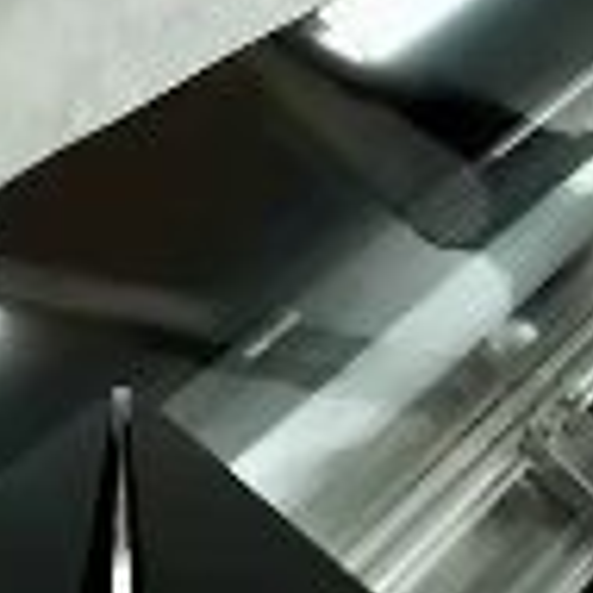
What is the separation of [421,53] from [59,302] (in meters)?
0.165

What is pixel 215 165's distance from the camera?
1.479 feet

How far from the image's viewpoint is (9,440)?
0.425 metres

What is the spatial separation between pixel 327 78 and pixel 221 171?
0.162ft

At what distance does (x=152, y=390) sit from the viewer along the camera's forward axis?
0.472m

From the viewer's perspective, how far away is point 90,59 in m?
0.368

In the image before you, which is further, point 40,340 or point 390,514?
point 390,514

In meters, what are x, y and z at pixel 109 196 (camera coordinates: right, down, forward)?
(-0.052, -0.028, 0.419)

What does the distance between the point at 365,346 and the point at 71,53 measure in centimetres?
21.3

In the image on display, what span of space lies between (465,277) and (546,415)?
0.293ft

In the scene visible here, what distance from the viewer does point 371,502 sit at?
1.947 ft

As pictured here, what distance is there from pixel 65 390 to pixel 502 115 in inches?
8.54

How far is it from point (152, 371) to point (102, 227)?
63 millimetres

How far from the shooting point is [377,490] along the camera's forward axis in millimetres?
594

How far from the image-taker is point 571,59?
593 mm

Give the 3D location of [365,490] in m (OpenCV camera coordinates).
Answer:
(0.026, 0.074, 0.587)

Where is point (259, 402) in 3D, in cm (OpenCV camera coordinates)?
(-1.3, 3.6, 51.2)

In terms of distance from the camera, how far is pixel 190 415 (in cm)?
48.8

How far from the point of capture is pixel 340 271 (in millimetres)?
524

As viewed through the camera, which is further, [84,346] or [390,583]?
[390,583]

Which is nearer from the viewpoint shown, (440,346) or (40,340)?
(40,340)
